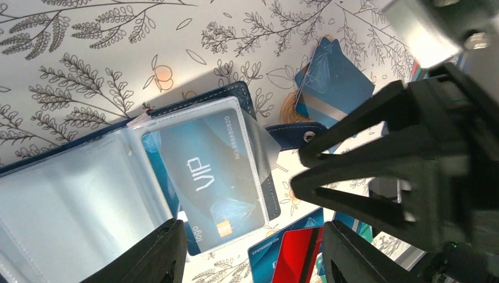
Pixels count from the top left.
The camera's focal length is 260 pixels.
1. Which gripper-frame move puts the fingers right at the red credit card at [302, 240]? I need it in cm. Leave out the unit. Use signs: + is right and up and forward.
4.5, -11.3, 10.5
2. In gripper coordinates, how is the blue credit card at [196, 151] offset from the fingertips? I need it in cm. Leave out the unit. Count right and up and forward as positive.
-3.4, 0.4, 5.8
